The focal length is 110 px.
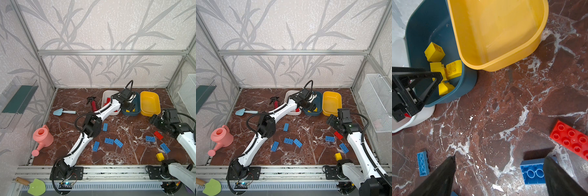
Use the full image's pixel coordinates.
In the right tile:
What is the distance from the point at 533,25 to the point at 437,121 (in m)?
0.339

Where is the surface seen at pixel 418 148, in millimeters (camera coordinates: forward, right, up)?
(382, -235, -156)

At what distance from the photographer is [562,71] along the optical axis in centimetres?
19.2

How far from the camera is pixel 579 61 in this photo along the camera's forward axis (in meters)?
0.180

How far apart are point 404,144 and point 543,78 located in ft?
1.662

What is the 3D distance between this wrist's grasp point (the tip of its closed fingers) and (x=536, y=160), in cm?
14.0

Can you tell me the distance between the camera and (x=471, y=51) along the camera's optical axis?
0.793 ft

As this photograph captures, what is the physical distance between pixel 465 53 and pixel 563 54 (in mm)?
186

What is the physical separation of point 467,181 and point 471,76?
245 mm

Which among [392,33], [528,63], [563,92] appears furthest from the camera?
[392,33]

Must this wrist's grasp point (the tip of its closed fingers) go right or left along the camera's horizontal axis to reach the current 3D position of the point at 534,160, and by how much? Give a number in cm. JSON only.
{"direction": "right", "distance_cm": 7.7}

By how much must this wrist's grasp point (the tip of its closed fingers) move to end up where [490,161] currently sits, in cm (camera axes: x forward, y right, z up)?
(16.0, -0.4, -8.5)

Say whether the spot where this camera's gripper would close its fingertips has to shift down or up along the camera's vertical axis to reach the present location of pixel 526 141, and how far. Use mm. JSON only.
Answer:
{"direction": "down", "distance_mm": 31}

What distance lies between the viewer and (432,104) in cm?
25.3

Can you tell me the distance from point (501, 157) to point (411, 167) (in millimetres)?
343

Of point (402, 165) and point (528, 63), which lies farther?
point (402, 165)

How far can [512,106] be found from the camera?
0.770 ft

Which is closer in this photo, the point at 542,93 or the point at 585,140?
the point at 585,140

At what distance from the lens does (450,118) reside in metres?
0.320

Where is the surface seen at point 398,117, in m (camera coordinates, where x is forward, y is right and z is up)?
(0.186, -0.144, -0.029)

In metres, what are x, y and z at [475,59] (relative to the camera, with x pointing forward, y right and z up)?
(0.245, -0.032, 0.079)

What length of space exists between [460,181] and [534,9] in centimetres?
40.6

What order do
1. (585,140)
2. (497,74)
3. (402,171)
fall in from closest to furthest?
(585,140)
(497,74)
(402,171)

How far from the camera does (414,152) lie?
39.2cm

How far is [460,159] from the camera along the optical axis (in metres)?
0.295

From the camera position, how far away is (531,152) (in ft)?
0.692

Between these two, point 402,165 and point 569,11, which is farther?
point 402,165
